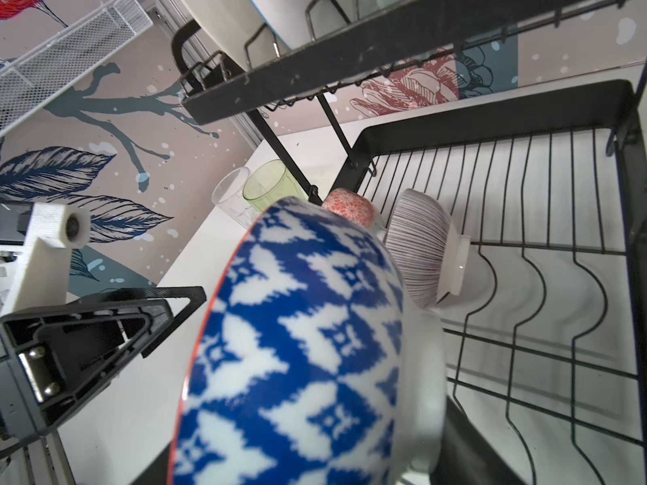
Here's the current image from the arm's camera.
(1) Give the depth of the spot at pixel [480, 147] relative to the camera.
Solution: 34.4 cm
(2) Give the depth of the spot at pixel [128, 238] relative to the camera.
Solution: 60.4 cm
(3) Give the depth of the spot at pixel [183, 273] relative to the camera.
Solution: 56.6 cm
